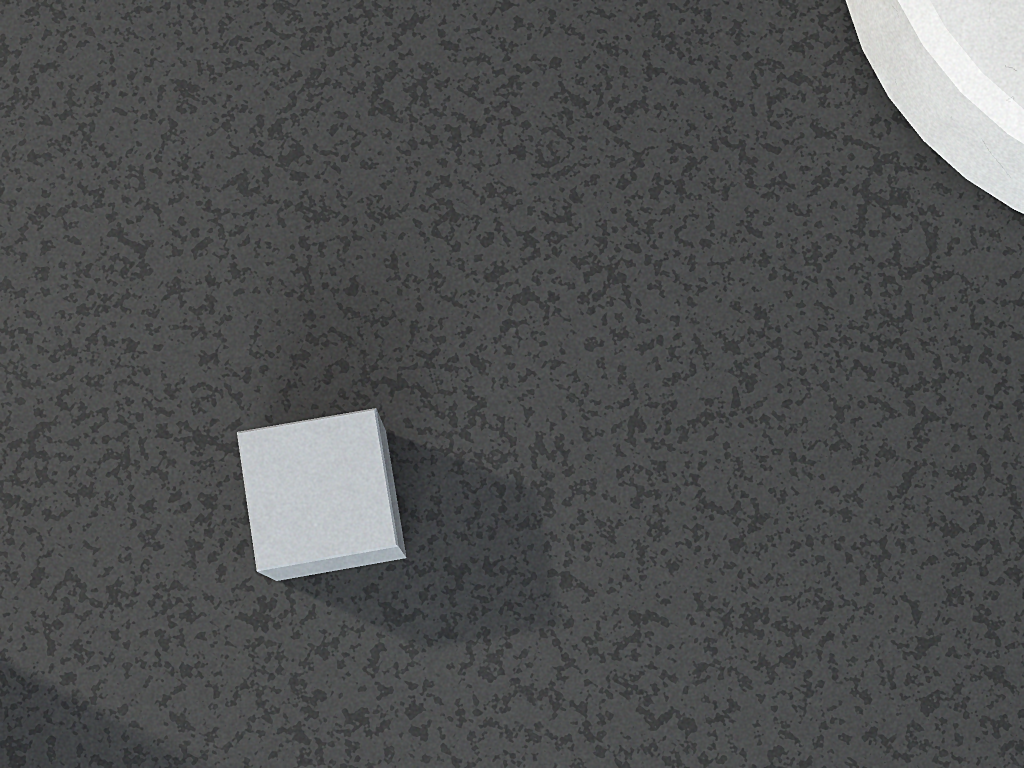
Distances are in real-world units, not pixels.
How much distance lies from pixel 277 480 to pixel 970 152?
159 mm

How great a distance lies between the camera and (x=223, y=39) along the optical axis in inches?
13.16

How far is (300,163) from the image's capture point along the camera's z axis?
1.079ft

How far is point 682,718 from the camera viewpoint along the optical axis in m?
0.306

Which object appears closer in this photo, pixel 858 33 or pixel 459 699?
pixel 459 699

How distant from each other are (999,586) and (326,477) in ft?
0.463

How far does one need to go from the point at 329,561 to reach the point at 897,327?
0.430 feet

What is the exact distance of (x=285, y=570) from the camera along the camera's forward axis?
29.3 centimetres

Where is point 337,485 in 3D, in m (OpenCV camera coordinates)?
(-0.033, 0.019, 0.288)

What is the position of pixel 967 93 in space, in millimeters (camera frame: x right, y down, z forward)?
(91, -58, 300)

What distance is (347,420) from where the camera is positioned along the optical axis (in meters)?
0.290

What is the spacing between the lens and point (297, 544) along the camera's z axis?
28.5 centimetres

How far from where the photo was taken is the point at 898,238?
1.073 feet

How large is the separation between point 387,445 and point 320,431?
0.026 metres

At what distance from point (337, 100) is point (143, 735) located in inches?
5.56

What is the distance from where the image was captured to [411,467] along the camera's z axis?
0.316 meters

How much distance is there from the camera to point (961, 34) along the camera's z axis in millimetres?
299

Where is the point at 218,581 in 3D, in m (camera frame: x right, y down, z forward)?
(-0.061, 0.041, 0.311)

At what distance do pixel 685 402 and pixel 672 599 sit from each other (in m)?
0.042
